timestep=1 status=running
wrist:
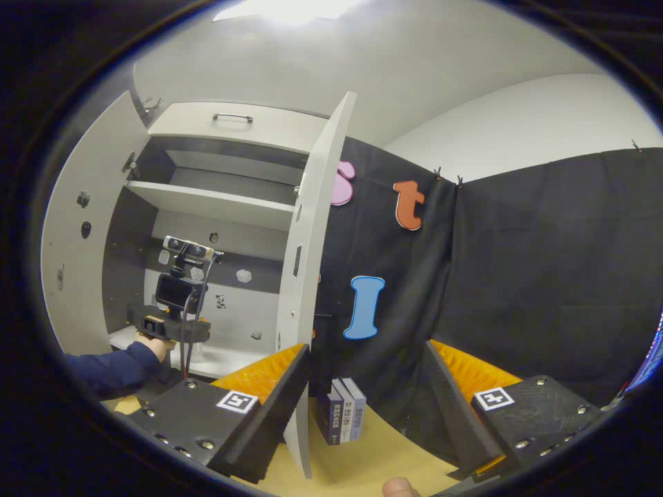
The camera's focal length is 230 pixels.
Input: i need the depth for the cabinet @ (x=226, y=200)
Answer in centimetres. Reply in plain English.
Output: 44.0 centimeters.
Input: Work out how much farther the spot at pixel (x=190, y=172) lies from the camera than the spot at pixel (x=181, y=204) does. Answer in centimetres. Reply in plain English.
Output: Depth difference is 11.2 centimeters.
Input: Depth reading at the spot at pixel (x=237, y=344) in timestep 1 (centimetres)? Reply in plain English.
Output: 64.7 centimeters or so.
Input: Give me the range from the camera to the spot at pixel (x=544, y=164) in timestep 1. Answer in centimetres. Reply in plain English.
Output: Roughly 57.6 centimeters from the viewpoint.
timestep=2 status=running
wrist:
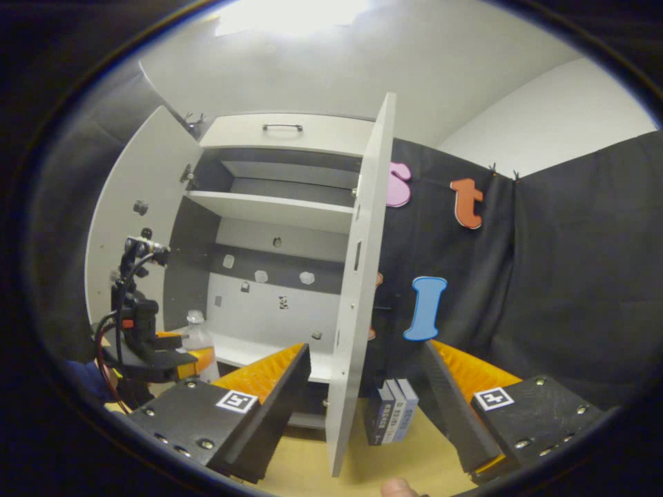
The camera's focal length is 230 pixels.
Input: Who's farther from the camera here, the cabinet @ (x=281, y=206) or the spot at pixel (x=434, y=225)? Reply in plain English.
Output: The spot at pixel (x=434, y=225).
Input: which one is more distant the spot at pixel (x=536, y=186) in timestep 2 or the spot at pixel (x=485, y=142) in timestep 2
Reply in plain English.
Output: The spot at pixel (x=485, y=142) in timestep 2 is the more distant one.
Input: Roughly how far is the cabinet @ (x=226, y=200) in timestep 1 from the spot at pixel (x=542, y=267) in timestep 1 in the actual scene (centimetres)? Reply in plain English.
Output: Roughly 103.6 centimeters.
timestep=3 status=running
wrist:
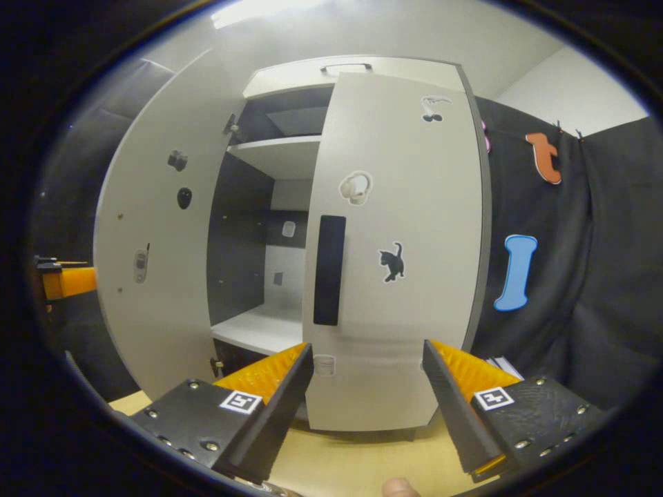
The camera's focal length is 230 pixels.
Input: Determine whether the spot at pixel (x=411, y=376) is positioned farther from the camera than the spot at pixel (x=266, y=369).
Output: yep
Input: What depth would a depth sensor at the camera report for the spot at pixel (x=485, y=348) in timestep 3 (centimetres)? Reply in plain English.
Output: Close to 59.9 centimeters.
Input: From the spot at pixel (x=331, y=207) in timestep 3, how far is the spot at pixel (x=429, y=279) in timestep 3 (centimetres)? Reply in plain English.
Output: It comes to 16.7 centimeters.
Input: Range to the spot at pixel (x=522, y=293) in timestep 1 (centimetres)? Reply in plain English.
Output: About 60.0 centimeters.
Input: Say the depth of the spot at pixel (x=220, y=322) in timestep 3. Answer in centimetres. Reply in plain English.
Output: 47.4 centimeters, roughly.
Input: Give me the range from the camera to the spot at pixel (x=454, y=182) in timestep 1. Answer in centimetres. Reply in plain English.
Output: 108.9 centimeters from the camera.
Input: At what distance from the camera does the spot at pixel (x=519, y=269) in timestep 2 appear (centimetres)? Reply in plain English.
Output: It's 72.1 centimeters away.
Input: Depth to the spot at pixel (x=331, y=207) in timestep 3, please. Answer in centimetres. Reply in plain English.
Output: Maybe 28.6 centimeters.
